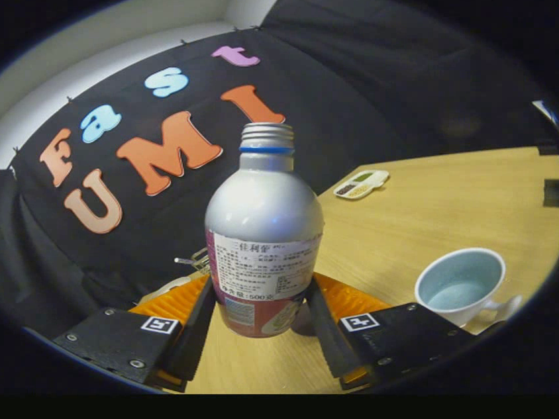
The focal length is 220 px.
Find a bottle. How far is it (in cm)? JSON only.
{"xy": [263, 222], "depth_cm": 9.0}
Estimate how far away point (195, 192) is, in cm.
80.9
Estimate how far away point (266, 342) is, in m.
0.24
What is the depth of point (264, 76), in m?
0.79
